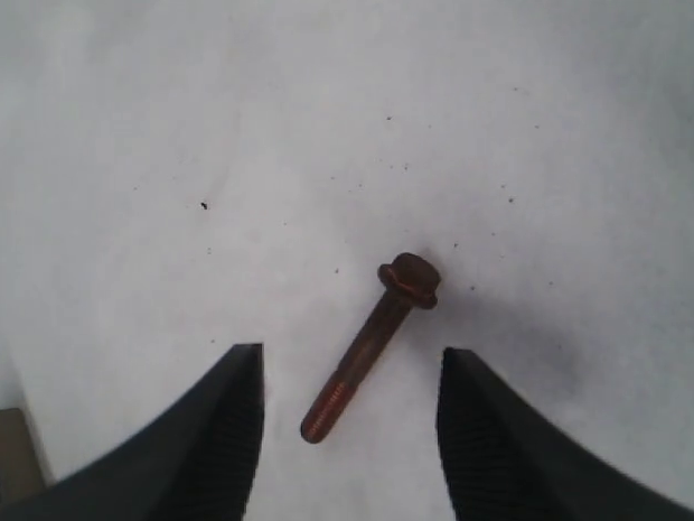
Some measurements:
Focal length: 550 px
camera-nearest of the surface at (375,94) and the surface at (141,202) - the surface at (375,94)
range to the surface at (52,277) - 10.7 inches
the surface at (115,73) range from camera - 9.6 inches
distance from camera to the surface at (668,391) - 5.0 inches
deeper of the surface at (223,458) and the surface at (331,289) - the surface at (331,289)
true distance the surface at (331,289) to the surface at (115,73) - 5.9 inches
